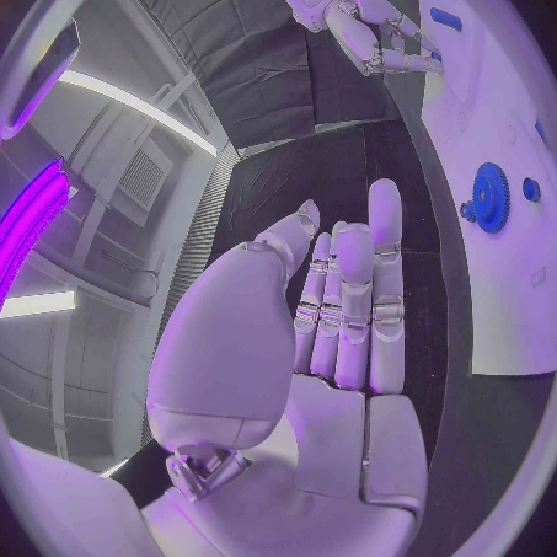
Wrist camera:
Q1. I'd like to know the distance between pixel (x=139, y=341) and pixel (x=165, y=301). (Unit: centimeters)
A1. 45 cm

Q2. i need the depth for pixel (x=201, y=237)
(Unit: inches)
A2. 54 in

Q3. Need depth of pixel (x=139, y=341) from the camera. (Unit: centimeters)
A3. 130 cm

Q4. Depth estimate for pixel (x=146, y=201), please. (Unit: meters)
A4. 1.39 m

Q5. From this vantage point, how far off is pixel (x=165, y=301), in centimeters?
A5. 142 cm

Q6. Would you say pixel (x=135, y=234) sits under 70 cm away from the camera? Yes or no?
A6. no

